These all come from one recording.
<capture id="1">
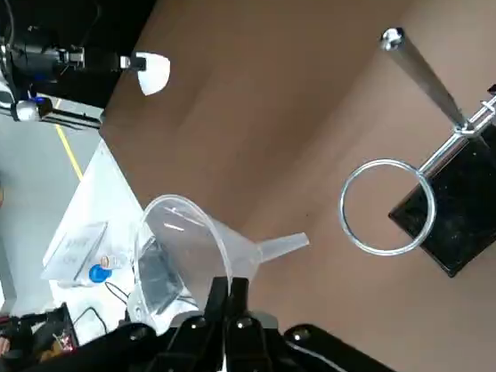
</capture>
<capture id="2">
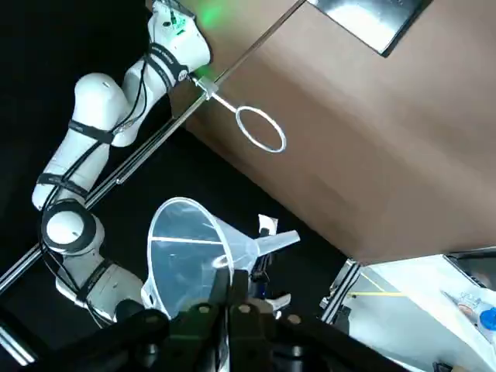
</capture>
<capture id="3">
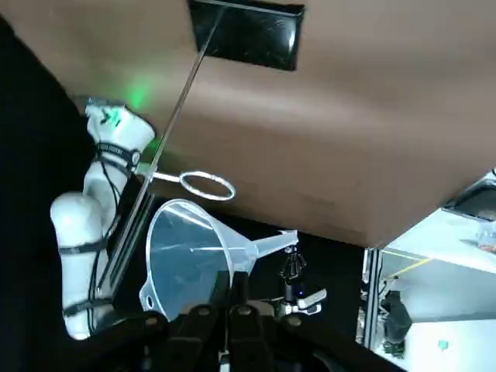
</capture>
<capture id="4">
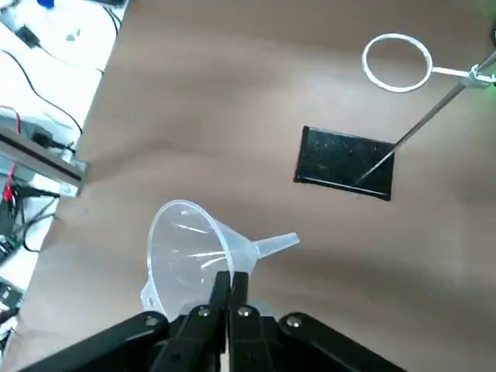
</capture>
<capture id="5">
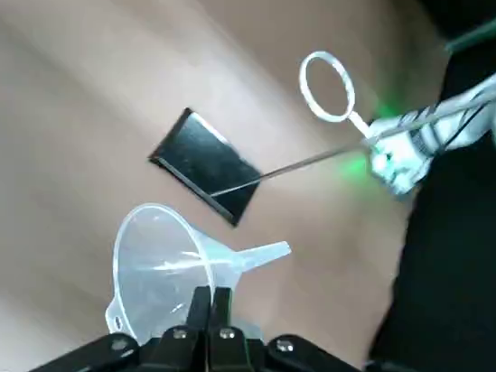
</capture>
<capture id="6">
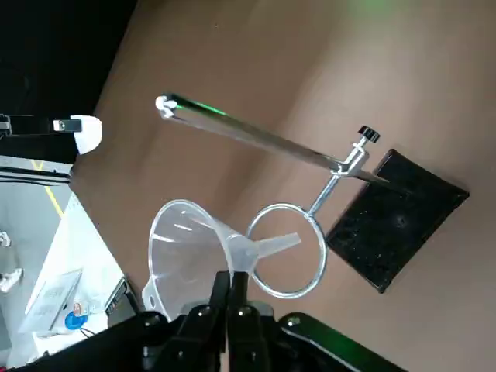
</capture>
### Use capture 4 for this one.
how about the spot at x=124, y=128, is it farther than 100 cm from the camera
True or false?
false

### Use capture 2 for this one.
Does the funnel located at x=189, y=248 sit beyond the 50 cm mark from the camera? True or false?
false

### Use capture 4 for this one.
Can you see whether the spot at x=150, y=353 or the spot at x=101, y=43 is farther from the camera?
spot at x=101, y=43

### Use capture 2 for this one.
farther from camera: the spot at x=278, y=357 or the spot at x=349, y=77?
spot at x=349, y=77

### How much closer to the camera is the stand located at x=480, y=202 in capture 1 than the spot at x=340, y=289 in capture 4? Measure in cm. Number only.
8.8

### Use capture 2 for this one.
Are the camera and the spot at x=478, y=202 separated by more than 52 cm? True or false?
true

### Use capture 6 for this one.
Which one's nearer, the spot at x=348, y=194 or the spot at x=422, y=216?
spot at x=422, y=216

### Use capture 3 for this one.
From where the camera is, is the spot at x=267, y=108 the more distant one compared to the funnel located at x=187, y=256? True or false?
true

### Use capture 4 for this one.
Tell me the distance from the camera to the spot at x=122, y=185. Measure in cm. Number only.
65.7

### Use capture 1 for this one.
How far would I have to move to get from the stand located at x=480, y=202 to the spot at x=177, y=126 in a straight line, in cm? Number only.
75.9

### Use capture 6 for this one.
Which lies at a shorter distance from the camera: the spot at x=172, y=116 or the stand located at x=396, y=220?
spot at x=172, y=116

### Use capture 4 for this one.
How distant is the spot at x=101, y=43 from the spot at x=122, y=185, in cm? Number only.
38.7

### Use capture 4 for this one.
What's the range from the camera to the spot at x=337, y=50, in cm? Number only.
74.0

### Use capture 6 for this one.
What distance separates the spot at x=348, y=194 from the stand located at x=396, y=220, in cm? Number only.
9.5

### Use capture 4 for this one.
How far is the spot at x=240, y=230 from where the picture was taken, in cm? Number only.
63.0

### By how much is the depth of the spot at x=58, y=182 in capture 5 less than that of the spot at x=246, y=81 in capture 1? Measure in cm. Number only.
32.4

